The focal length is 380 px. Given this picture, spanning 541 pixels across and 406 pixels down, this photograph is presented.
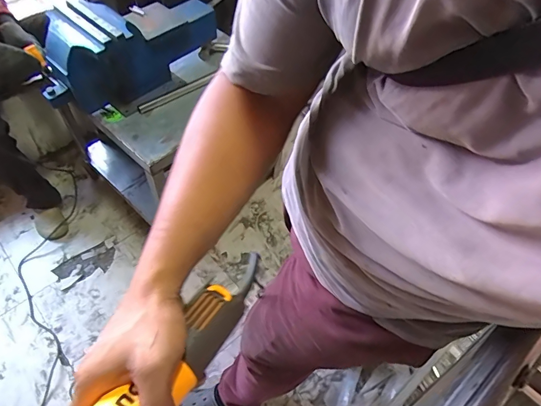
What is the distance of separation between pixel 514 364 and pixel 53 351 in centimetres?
134.5

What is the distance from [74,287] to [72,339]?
0.197 meters

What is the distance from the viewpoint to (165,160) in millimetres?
1085

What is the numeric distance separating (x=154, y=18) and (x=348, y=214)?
105.8 centimetres

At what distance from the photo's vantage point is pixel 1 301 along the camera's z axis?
1326mm

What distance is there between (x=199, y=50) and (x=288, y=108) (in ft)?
3.226

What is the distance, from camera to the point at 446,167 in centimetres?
30.0

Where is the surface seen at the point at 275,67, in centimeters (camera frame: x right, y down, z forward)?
(0.4, -12.1, 34.9)

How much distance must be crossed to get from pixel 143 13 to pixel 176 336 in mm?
1085

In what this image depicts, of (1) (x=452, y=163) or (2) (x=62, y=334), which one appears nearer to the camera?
(1) (x=452, y=163)

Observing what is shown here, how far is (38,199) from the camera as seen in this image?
1.480 m

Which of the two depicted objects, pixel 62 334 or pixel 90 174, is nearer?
pixel 62 334

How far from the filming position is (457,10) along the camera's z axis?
0.194 meters

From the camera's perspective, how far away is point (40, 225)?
1.504m

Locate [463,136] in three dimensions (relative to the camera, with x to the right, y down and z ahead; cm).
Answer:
(12.9, -4.5, 26.5)

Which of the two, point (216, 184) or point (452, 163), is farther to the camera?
point (216, 184)

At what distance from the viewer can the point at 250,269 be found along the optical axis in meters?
0.447

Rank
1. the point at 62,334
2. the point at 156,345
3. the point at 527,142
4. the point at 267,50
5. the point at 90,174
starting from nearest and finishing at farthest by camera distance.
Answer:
the point at 527,142
the point at 156,345
the point at 267,50
the point at 62,334
the point at 90,174

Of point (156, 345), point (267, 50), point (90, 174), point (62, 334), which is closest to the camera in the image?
point (156, 345)

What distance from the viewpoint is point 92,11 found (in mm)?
998

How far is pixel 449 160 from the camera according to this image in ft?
0.983

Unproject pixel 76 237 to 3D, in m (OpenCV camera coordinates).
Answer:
(-0.782, 0.140, 1.508)

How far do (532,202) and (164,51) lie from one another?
1124mm
